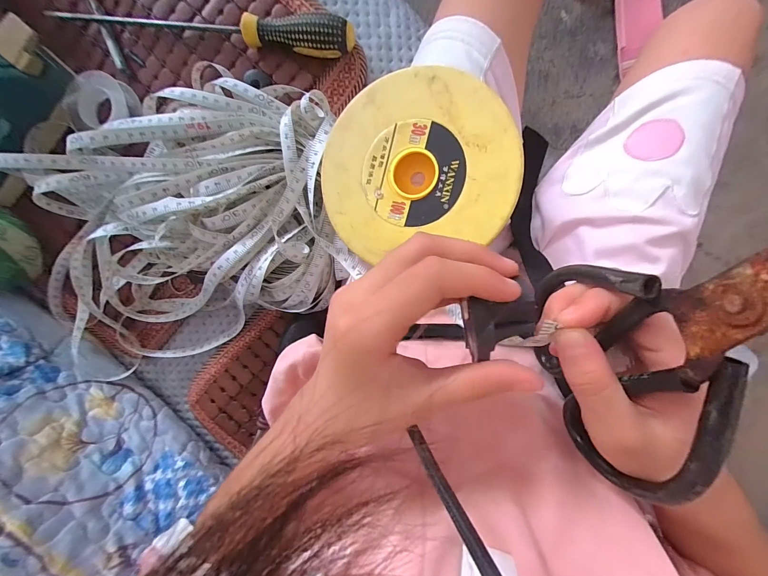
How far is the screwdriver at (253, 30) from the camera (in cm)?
30.4
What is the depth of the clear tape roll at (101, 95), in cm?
32.1
